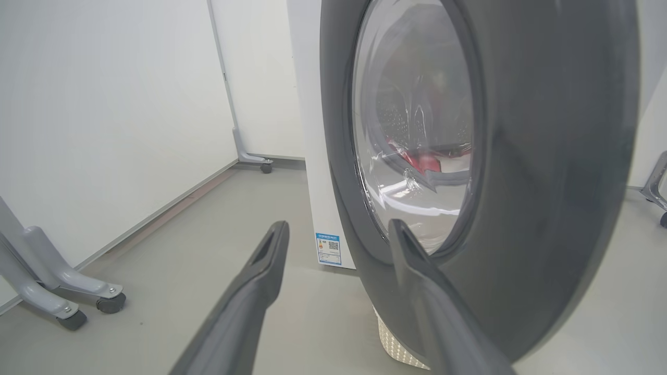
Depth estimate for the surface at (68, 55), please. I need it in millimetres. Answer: 561 millimetres.
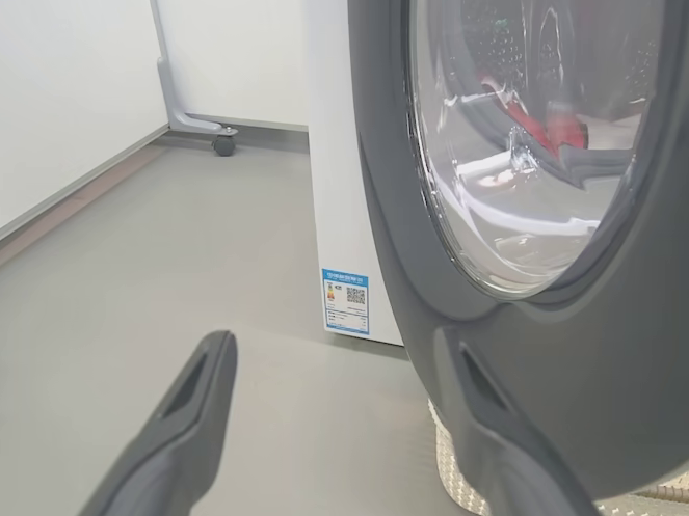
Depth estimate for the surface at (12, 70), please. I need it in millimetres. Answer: 815 millimetres.
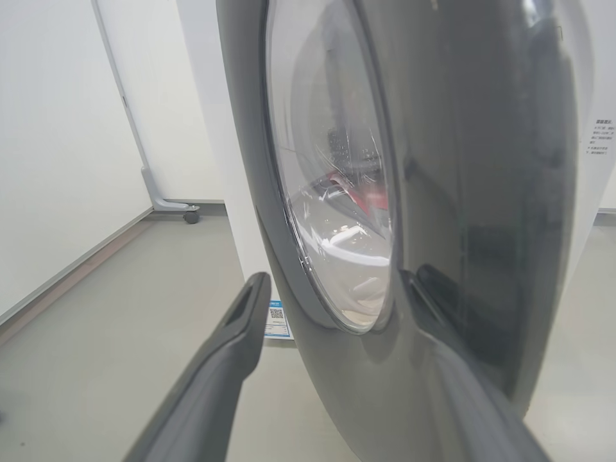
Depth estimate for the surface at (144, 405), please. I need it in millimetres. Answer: 546 millimetres.
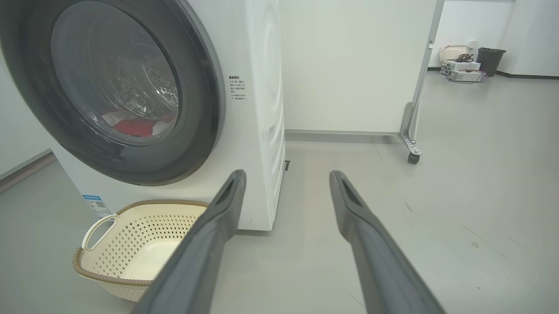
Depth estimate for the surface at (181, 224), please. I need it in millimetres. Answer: 610 millimetres.
